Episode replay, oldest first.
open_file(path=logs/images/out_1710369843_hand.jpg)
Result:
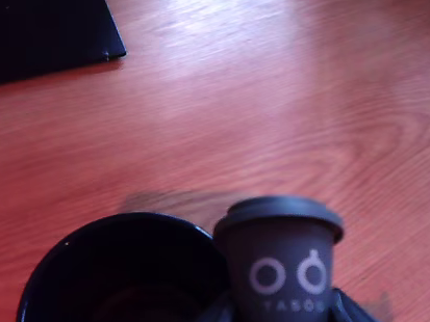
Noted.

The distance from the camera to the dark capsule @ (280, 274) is 108 mm.
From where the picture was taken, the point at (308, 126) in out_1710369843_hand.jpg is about 347 mm away.
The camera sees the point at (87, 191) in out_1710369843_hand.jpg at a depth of 307 mm.
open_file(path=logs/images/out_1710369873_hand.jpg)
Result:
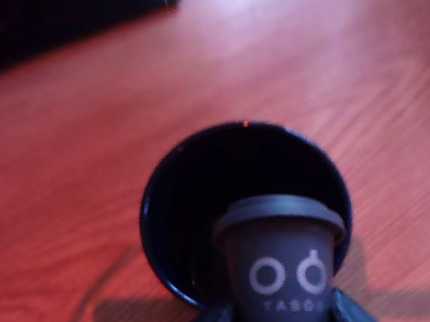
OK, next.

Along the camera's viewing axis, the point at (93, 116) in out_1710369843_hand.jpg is 335 mm out.
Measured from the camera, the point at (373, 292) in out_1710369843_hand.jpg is 287 mm away.
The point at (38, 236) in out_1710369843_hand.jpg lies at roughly 290 mm from the camera.
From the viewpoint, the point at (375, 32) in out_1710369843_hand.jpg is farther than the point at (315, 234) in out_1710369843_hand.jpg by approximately 290 mm.
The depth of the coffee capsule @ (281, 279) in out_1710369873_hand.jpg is 107 mm.
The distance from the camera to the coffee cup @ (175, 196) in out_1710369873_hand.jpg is 221 mm.
